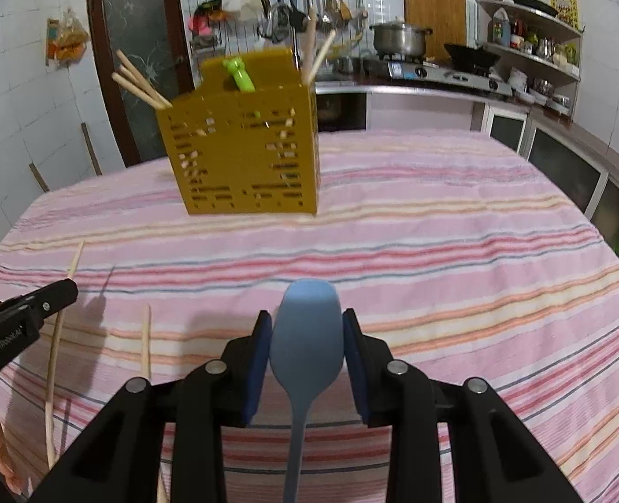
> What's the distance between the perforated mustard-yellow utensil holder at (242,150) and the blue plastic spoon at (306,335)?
19.1 cm.
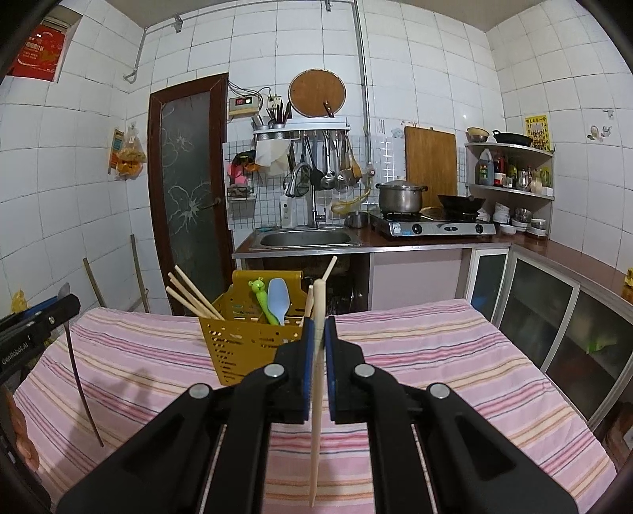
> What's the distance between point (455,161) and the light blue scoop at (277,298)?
176.5 cm.
